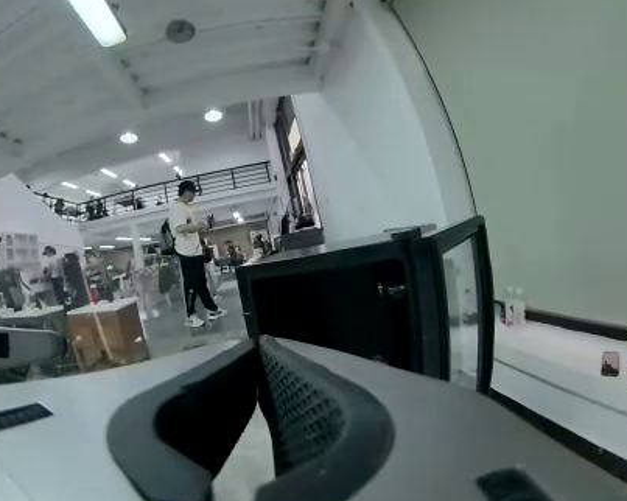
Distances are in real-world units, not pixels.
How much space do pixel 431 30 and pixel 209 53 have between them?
2.001m

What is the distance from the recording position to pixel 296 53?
7.024 ft

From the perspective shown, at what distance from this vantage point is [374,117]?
1770 millimetres

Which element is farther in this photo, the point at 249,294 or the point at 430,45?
the point at 430,45

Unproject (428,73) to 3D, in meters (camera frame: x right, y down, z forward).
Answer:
(0.865, -1.172, 1.359)

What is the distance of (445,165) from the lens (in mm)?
1362

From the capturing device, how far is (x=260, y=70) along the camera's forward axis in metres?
2.232

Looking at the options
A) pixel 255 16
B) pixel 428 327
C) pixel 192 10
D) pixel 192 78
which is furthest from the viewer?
pixel 192 78

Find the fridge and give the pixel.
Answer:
[346, 305]

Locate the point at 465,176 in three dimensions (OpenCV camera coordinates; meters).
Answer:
(0.976, -0.430, 1.381)

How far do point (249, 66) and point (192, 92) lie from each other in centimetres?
73.9

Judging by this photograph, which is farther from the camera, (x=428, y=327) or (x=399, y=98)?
(x=399, y=98)

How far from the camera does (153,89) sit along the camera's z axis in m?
1.884

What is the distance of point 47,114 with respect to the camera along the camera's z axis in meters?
1.327

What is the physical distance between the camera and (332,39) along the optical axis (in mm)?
1823

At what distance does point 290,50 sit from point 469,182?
222.6 centimetres

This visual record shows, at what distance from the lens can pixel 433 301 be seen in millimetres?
440

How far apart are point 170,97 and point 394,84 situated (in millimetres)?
2331
